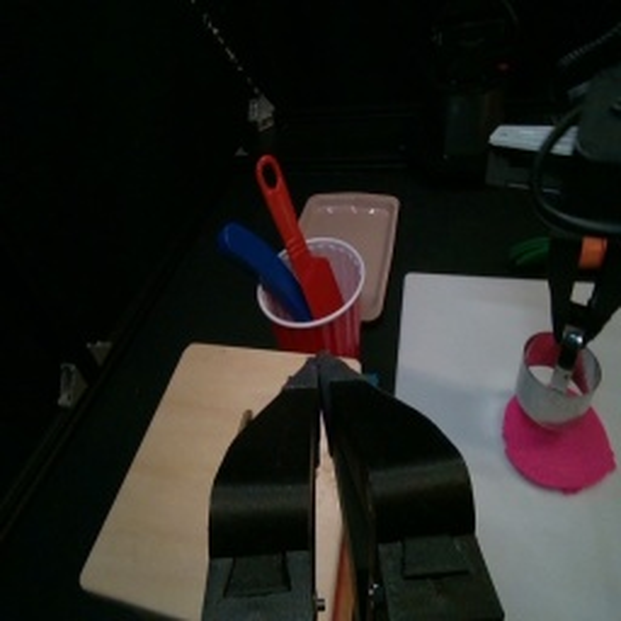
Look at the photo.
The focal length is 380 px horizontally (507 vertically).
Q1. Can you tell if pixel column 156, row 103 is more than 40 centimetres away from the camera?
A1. Yes

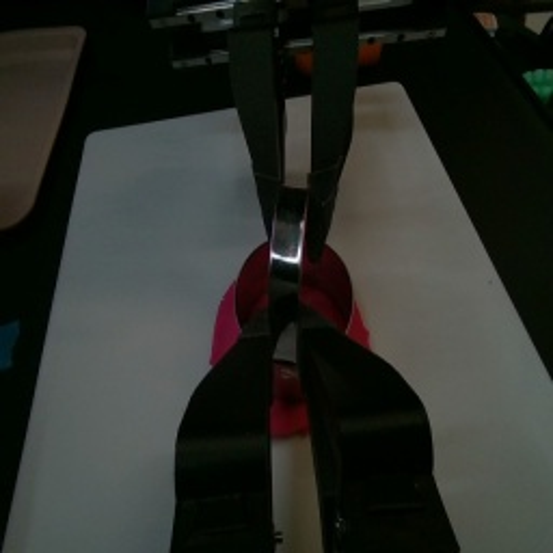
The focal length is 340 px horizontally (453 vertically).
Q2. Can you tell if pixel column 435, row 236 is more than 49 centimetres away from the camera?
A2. No

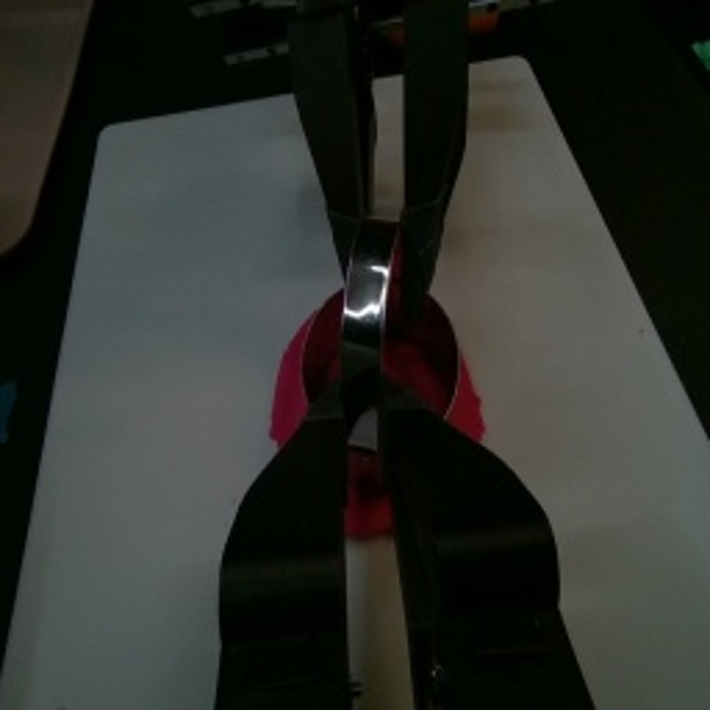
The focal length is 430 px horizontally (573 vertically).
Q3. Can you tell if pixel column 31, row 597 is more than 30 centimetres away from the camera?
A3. No

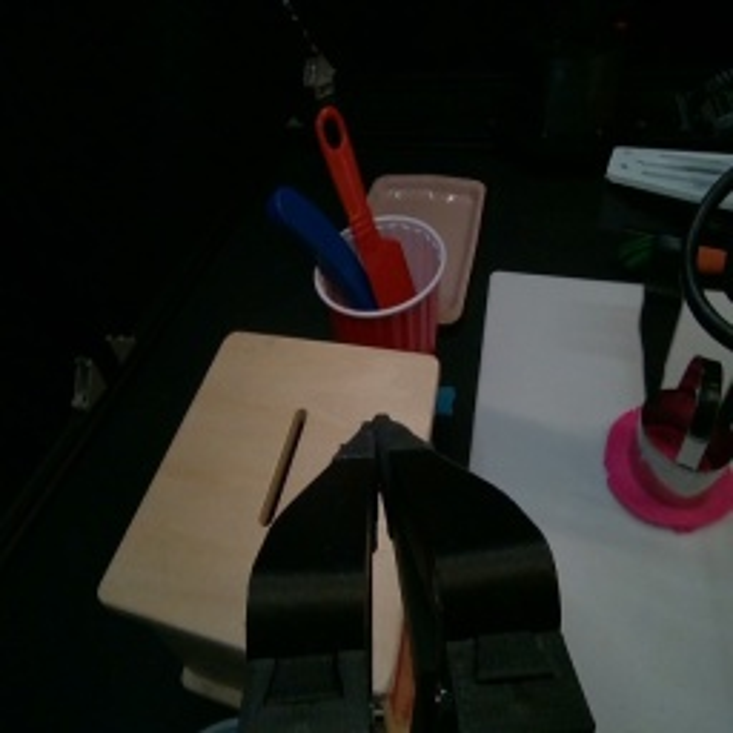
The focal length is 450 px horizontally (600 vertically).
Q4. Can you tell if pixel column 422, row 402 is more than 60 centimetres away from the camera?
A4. No

